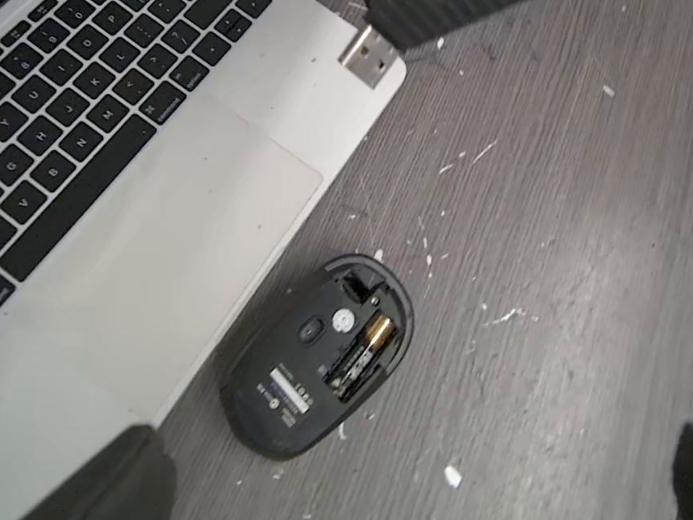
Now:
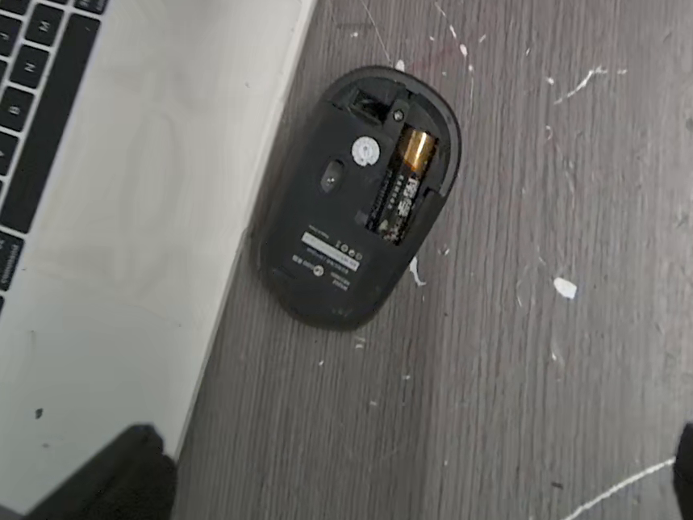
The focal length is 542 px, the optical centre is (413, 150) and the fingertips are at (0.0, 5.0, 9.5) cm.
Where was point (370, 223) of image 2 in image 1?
[325, 377]
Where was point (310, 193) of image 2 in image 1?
[288, 338]
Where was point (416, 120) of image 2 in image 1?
[386, 308]
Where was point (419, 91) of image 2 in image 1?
[392, 284]
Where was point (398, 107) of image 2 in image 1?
[376, 295]
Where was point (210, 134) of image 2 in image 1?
[217, 254]
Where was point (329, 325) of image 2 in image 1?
[260, 451]
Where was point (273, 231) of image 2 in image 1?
[244, 359]
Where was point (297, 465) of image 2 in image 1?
out of view
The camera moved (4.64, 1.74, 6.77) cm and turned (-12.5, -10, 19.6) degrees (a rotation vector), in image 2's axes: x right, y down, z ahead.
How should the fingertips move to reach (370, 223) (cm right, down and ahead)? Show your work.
Same point in image 1: (325, 377)
Lens distortion: small
Corrected for the turn = (325, 377) rotated by (12.5, 10, -19.6) degrees = (478, 249)
Parallax in x = 478 − 370 = 108 px
Pixels from centre = 478 − 413 = 65 px
Depth = (focal length × move right − pixels from centre × move ahead) ÷ parallax = (542 × 4.64 − 65 × 6.77) ÷ 108 = (2514.88 − 440.05) ÷ 108 = 2074.83 ÷ 108 = 19.2 cm
Right of the camera ≈ -1.5 cm
Down from the camera ≈ 2.4 cm
From the fingertips = (right, down, depth) − fingertips = (-1.5, 2.4, 19.2) − (0.0, 5.0, 9.5) = (-1.5, -2.6, 9.7) cm
Is that point where the fingertips would close? no
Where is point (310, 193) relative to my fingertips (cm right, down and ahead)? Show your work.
Same point in image 1: (288, 338)
Lens distortion: small
Corrected for the turn = (288, 338) rotated by (12.5, 10, -19.6) degrees = (433, 226)
Parallax in x = 433 − 310 = 123 px
Pixels from centre = 433 − 413 = 20 px
Depth = (focal length × move right − pixels from centre × move ahead) ÷ parallax = (542 × 4.64 − 20 × 6.77) ÷ 123 = (2514.88 − 135.4) ÷ 123 = 2379.48 ÷ 123 = 19.3 cm
Right of the camera = (x − centre x) × depth ÷ focal length = (310 − 413) × 19.3 ÷ 542 = -3.7 cm
Down from the camera = (y − centre y) × depth ÷ focal length = (193 − 150) × 19.3 ÷ 542 = 1.5 cm
From the fingertips = (right, down, depth) − fingertips = (-3.7, 1.5, 19.3) − (0.0, 5.0, 9.5) = (-3.7, -3.5, 9.8) cm
Is that point where the fingertips would close? no
